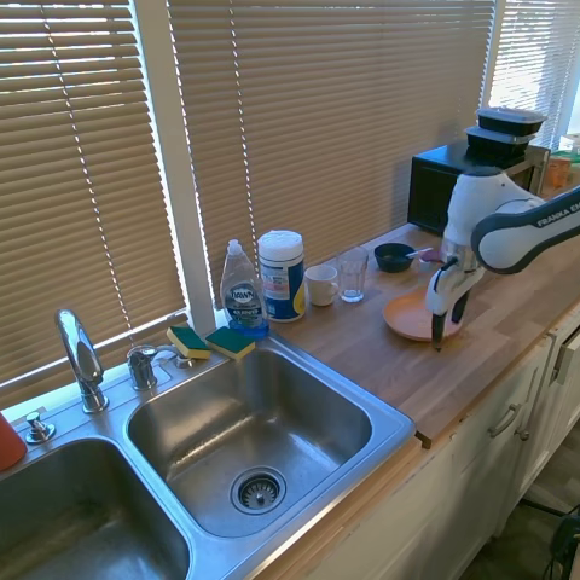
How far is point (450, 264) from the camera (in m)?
0.89
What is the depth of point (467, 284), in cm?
96.5
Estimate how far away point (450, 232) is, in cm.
89.2
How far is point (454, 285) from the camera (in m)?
0.92
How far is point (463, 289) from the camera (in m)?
0.96
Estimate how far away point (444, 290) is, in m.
0.88
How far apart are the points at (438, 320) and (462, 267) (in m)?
0.12
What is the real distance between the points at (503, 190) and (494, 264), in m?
0.14
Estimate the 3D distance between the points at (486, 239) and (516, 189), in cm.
13.2
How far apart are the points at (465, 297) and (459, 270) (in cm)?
13.0
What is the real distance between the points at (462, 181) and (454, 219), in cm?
6.7
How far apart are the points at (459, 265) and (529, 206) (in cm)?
16.2
